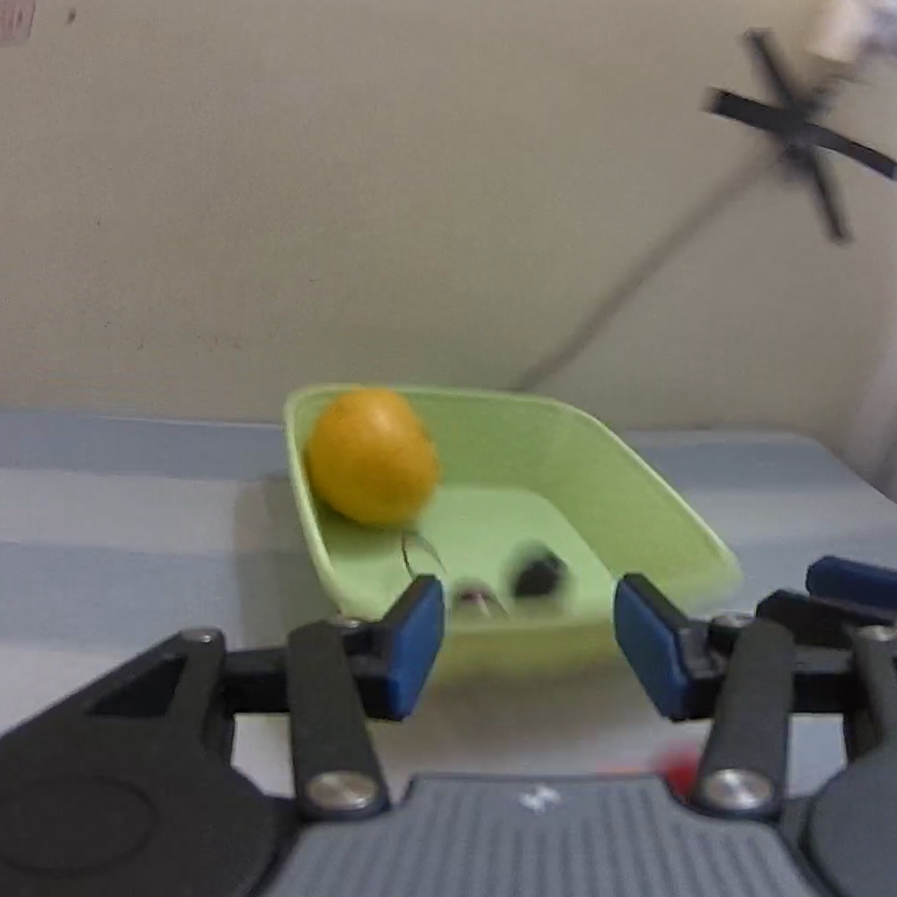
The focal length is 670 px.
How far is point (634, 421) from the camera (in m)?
0.518
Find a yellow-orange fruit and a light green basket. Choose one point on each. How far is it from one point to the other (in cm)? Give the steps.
Yellow-orange fruit: at (370, 456), depth ≈ 28.2 cm
Light green basket: at (672, 514), depth ≈ 31.3 cm
Offset in the image plane ≈ 13.9 cm
Depth offset = 31.3 − 28.2 = 3.1 cm
Distance = √(offset in the image plane² + depth offset²) = √(13.9² + 3.1²) = 14.2 cm
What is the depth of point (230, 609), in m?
0.242
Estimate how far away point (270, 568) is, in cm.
27.1
